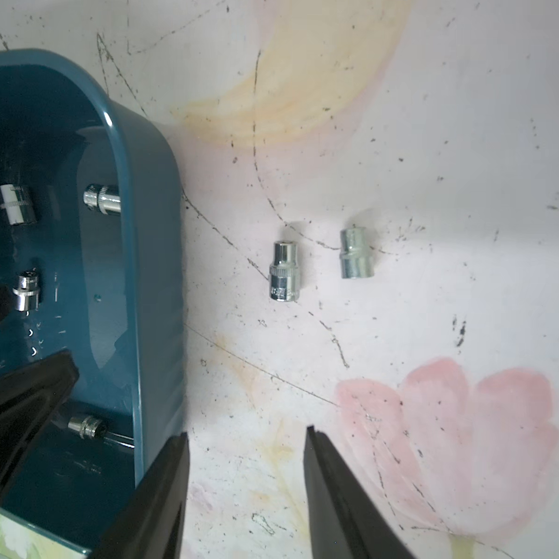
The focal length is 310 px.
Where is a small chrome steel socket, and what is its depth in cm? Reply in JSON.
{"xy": [282, 270], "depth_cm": 16.4}
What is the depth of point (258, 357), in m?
0.196
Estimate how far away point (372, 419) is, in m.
0.180
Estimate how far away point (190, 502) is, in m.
0.240
